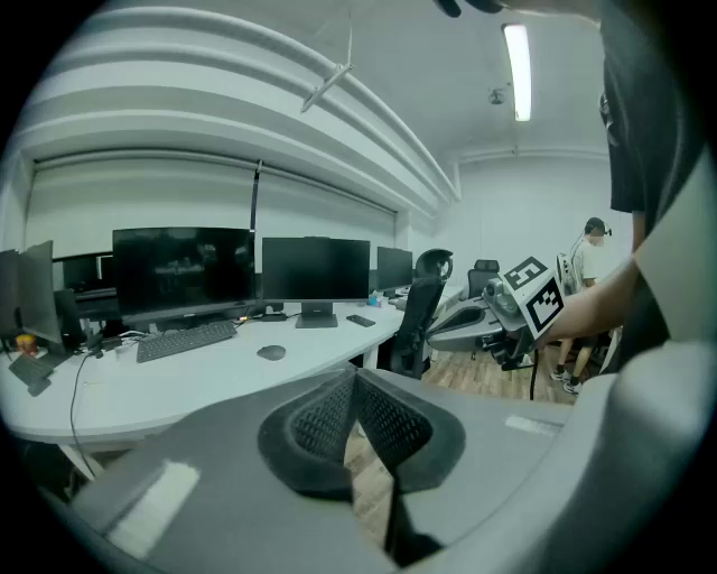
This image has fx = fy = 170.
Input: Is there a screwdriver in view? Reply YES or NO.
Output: NO
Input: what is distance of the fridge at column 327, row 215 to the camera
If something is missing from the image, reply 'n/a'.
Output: n/a
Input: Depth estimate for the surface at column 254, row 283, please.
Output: 0.7 m
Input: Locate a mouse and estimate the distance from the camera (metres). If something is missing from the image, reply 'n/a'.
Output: column 272, row 352, 0.5 m
